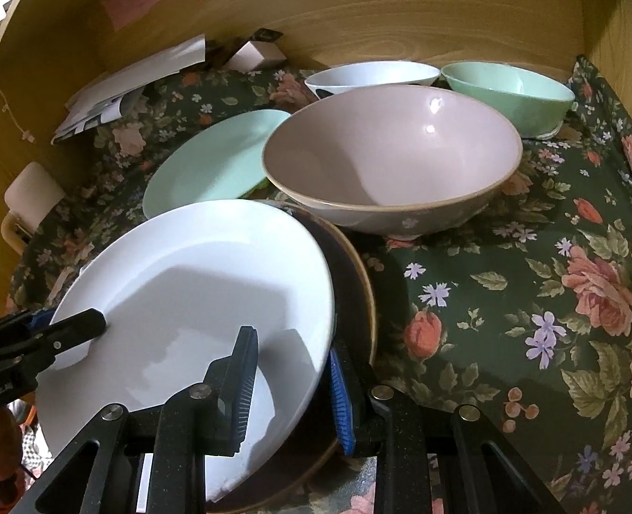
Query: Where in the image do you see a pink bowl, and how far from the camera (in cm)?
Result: (394, 161), 20.8 cm
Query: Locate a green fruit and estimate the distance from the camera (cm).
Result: I can't spot any green fruit.
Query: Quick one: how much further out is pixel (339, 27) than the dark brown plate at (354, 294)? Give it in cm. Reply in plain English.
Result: Pixel (339, 27) sits deeper in the scene than the dark brown plate at (354, 294), by 16.0 cm.
